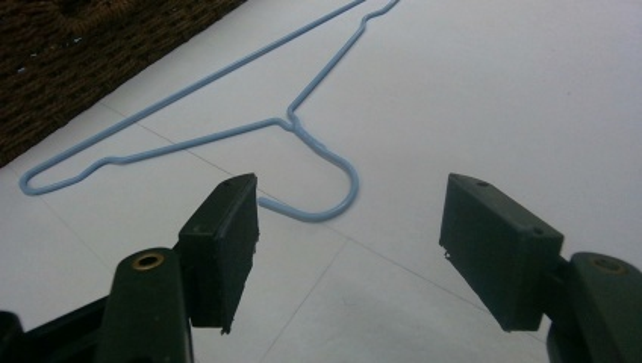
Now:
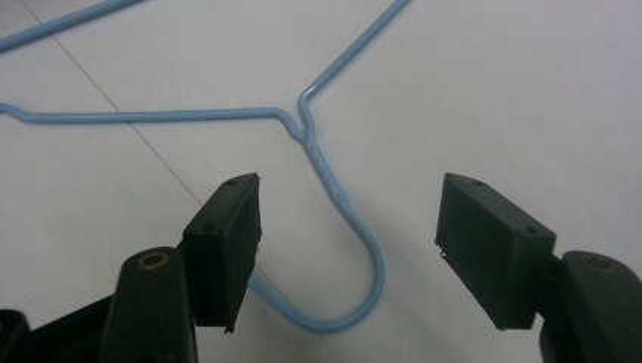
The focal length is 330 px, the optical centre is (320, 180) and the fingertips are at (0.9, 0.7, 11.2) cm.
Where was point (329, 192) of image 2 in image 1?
[314, 149]
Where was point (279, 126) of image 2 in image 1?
[277, 127]
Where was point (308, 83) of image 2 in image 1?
[292, 100]
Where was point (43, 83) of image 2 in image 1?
[130, 144]
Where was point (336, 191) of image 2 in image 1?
[319, 147]
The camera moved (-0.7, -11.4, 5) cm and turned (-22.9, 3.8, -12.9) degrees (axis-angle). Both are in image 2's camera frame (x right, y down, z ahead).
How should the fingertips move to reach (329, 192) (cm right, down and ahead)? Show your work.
Same point in image 1: (314, 149)
Lens distortion: small
Without the rotation = (314, 149) rotated by (22.9, -3.8, 12.9) degrees = (314, 0)
Disparity in y = 0 − 192 = -192 px
Pixels from centre = 0 − 180 = -180 px
Depth = (focal length × move down − pixels from centre × move ahead) / disparity = (330 × (-11.4) − (-180) × 5) / (-192) = (-3762 − (-900)) / (-192) = -2862 / (-192) = 14.9 cm
Right of the camera = (x − centre x) × depth / focal length = (329 − 320) × 14.9 / 330 = 0.4 cm
Down from the camera = (y − centre y) × depth / focal length = (192 − 180) × 14.9 / 330 = 0.5 cm
Offset = (right, down, depth) − fingertips = (0.4, 0.5, 14.9) − (0.9, 0.7, 11.2) = (-0.5, -0.2, 3.7) cm
Would closing now pinch that exact spot? no
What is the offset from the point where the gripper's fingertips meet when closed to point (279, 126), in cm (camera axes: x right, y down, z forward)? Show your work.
Same point in image 1: (277, 127)
Lens distortion: small
Without the rotation = (277, 127) rotated by (22.9, -3.8, 12.9) degrees = (277, -40)
Disparity in y = -40 − 126 = -166 px
Pixels from centre = -40 − 180 = -220 px
Depth = (focal length × move down − pixels from centre × move ahead) / disparity = (330 × (-11.4) − (-220) × 5) / (-166) = (-3762 − (-1100)) / (-166) = -2662 / (-166) = 16.0 cm
Right of the camera = (x − centre x) × depth / focal length = (279 − 320) × 16.0 / 330 = -2.0 cm
Down from the camera = (y − centre y) × depth / focal length = (126 − 180) × 16.0 / 330 = -2.6 cm
Offset = (right, down, depth) − fingertips = (-2.0, -2.6, 16.0) − (0.9, 0.7, 11.2) = (-2.9, -3.3, 4.8) cm
Would closing now pinch that exact spot? no
